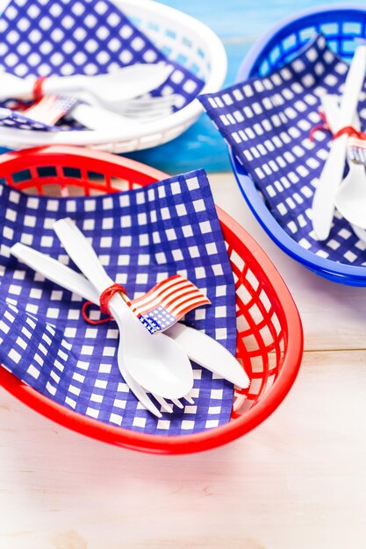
(1) Camera distance of the miniature american flag at [168, 303] (mm)?
Solution: 599 millimeters
(2) camera to point [39, 382] distance pls
[mm]
Solution: 546 millimeters
(3) Point [39, 382] is how far from the miniature american flag at [168, 303] (mm)?
Solution: 98 millimeters
(4) Check: point [147, 267] nearer than 460 millimeters to camera? Write 1 for yes and 0 for no.
Solution: 0
(5) Estimate the camera's range to point [193, 379]. [mm]
Solution: 583 millimeters
(6) Distance between point [147, 267] and point [151, 310] please
[mm]
Solution: 56 millimeters
